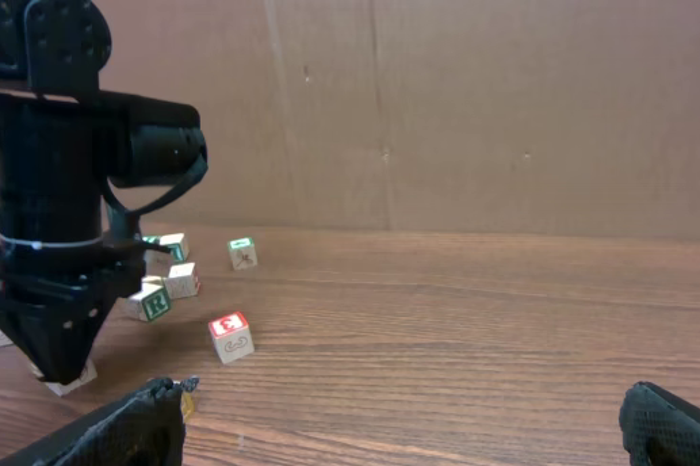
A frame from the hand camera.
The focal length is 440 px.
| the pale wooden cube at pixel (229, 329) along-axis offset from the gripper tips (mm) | 253 |
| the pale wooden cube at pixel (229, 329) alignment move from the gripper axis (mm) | left: 167, down: 165 |
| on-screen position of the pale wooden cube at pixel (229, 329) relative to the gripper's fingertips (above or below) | above |
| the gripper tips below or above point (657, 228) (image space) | below |
